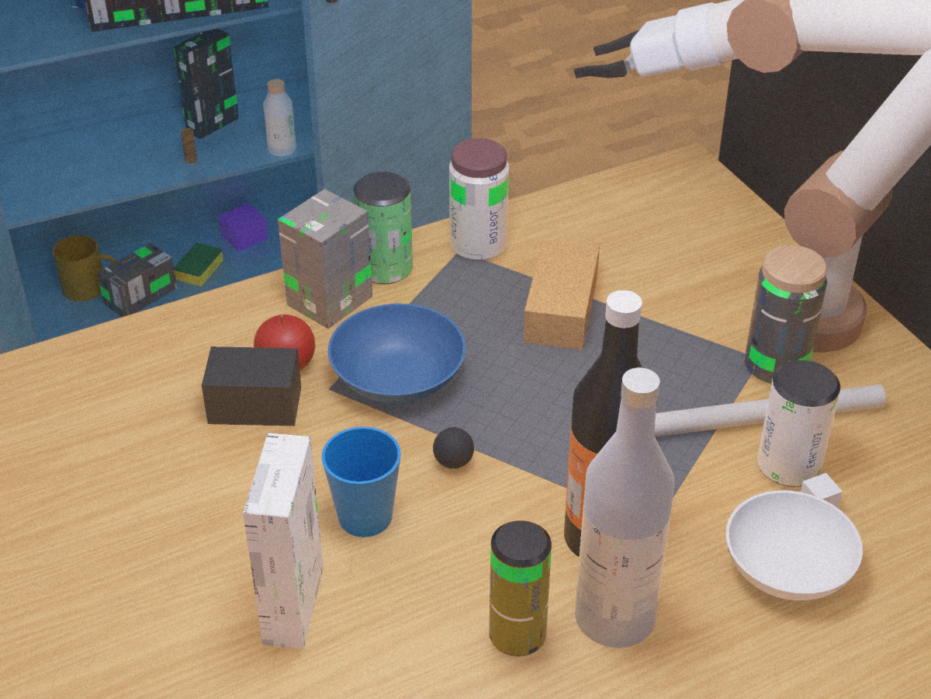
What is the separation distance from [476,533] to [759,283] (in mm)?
404

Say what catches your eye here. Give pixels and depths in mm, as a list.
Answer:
- bowl (793, 544): 1438 mm
- can (797, 422): 1437 mm

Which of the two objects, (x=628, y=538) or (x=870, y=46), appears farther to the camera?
(x=870, y=46)

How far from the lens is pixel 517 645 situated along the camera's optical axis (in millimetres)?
1329

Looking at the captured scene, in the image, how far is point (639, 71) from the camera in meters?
1.63

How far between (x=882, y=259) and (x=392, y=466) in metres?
0.70

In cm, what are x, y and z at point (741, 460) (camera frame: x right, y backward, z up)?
(28.8, -152.9, -11.6)

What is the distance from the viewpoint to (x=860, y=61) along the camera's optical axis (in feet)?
5.55

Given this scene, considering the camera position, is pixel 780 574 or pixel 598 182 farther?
pixel 598 182

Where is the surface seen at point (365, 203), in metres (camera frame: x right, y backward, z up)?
(-0.114, -1.669, 0.166)

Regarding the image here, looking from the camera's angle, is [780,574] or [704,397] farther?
[704,397]

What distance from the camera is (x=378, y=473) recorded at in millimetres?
1464

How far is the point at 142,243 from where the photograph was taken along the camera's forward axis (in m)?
2.95

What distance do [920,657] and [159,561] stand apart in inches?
28.50

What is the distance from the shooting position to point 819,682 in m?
1.32

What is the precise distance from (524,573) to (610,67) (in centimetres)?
62.6

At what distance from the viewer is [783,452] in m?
1.47

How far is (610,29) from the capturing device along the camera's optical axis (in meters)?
3.62
